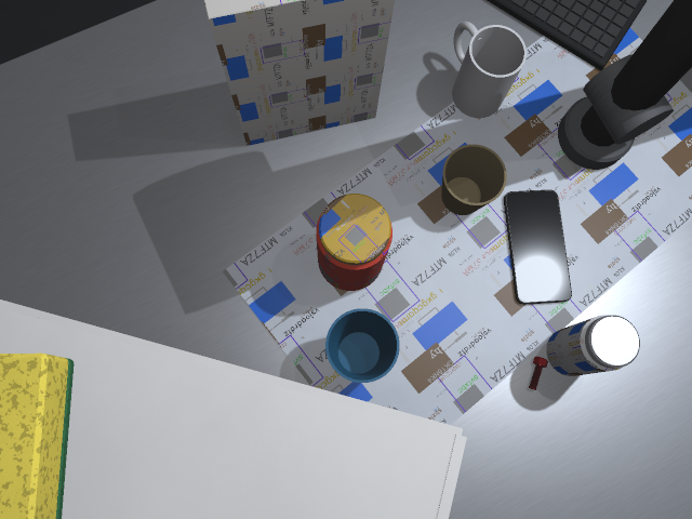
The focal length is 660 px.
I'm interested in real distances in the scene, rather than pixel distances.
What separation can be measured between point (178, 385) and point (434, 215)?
22.77 inches

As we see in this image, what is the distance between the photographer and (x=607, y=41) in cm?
90.2

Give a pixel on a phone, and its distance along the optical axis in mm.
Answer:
(536, 247), 841 mm

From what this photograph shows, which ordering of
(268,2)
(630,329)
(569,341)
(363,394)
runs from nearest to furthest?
(268,2)
(630,329)
(569,341)
(363,394)

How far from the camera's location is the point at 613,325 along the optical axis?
0.687 m

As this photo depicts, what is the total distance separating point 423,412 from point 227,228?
0.338m

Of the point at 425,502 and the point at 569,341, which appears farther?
the point at 569,341

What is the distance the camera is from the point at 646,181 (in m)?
0.875

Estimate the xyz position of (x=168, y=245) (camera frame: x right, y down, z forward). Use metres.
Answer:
(-0.225, -0.017, 0.838)

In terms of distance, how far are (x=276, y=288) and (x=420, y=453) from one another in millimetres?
526

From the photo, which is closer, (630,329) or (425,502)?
(425,502)

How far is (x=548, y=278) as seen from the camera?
832mm

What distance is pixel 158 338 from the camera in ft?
2.664

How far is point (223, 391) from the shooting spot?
0.325 metres

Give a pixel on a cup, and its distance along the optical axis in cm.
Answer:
(362,345), 81.1 cm

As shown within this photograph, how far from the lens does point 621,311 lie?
0.834 m

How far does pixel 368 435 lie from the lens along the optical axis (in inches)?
12.67

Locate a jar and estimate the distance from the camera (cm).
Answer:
(594, 346), 68.2 cm

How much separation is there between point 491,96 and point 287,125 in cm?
26.3

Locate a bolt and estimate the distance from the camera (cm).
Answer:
(537,371), 80.3 cm

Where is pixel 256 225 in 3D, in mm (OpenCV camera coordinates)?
(-115, -44, 848)
